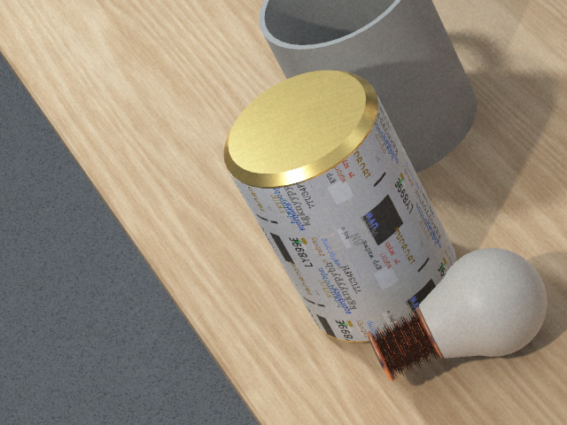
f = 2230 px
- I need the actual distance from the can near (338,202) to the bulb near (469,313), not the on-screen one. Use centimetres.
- 7.4 cm
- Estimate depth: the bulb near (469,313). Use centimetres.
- 96.0 cm
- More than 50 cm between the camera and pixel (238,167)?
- yep
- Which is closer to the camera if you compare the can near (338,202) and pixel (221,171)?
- the can near (338,202)
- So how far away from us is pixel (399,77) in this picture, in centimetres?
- 107.0 cm
